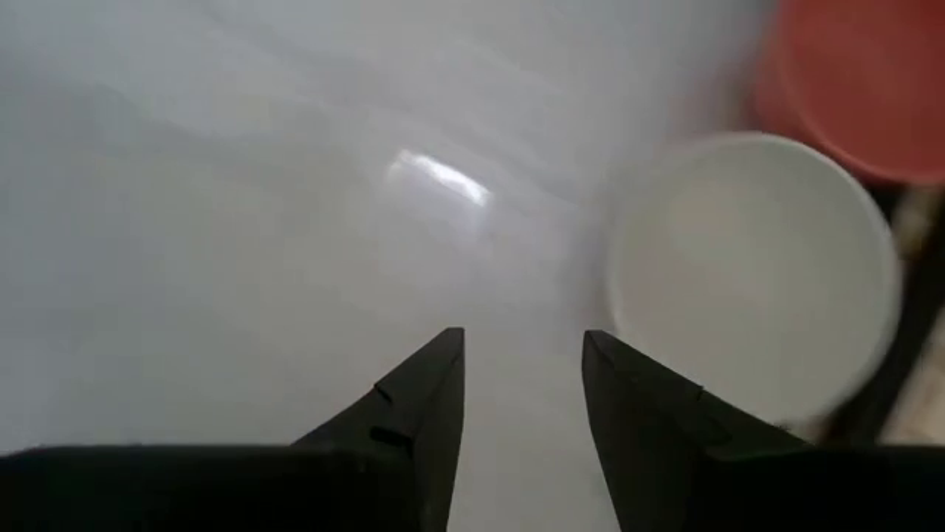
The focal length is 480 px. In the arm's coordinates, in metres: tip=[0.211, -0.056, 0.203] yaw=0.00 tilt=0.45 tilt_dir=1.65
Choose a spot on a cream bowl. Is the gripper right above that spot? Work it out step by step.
Cream bowl: at (756, 274)
Where the gripper would land: (503, 329)
Error right in the image ~ 0.156 m
Error up in the image ~ 0.034 m
Image right, in the arm's axes = (cos(yaw), sin(yaw)) = (cos(0.00), sin(0.00)) = (1.000, 0.000)
Image up, in the arm's axes = (-sin(yaw), cos(yaw)) = (0.000, 1.000)
Move = error right * image right + error up * image up = 0.156 * (1.000, 0.000) + 0.034 * (0.000, 1.000) = (0.156, 0.034) m
Target = tip + move = (0.211, -0.056) + (0.156, 0.034) = (0.367, -0.022) m
Distance to move = sqrt(0.156**2 + 0.034**2) = 0.160 m
Lined up (within 0.02 m)? 0.160 >= 0.02, so no
